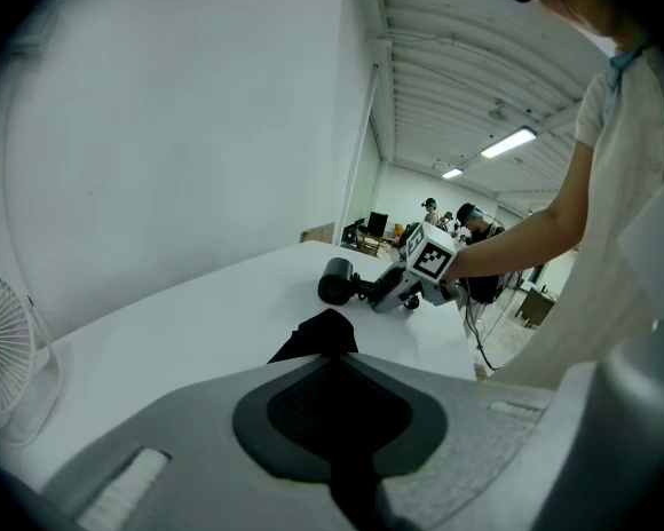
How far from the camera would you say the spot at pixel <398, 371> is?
roughly 78 millimetres

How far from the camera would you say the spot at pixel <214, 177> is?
roughly 407 millimetres

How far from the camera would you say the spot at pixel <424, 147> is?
roughly 3181 millimetres

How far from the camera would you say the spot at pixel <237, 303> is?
roughly 312 millimetres

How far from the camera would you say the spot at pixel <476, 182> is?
roughly 3608 millimetres

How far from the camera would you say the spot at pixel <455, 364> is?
roughly 246 millimetres

